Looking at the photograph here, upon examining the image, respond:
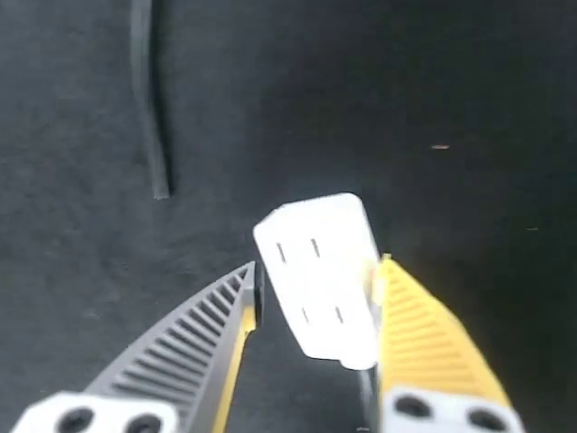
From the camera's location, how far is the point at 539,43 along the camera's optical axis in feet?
0.411

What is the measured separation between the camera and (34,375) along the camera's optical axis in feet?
0.512

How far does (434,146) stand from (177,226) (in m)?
0.088

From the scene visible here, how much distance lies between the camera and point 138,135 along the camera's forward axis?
0.431 ft

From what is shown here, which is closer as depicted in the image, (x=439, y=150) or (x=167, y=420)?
(x=167, y=420)

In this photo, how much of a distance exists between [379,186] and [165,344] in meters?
0.082

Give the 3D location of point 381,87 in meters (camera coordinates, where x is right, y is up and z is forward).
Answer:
(0.029, 0.040, 0.128)

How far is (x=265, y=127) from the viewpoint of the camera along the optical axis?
13.2cm

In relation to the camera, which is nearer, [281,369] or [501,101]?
[501,101]

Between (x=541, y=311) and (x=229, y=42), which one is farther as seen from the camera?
(x=541, y=311)

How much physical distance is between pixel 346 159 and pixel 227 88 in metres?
0.044

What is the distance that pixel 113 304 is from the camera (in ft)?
0.485

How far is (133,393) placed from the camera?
7.9 cm

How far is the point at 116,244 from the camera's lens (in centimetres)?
14.2

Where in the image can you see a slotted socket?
[312,239]

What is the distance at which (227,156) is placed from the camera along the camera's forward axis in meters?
0.134

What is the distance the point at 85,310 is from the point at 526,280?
15.5 cm

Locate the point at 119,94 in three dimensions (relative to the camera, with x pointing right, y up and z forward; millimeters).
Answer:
(-52, 38, 128)
